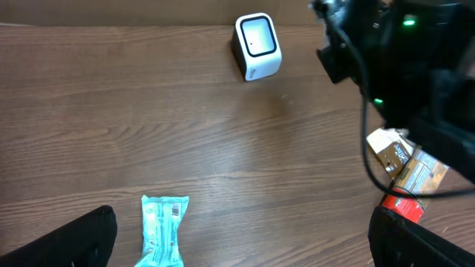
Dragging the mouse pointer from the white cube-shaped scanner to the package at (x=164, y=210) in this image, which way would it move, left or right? left
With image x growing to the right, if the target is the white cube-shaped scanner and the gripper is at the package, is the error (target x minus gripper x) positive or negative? positive
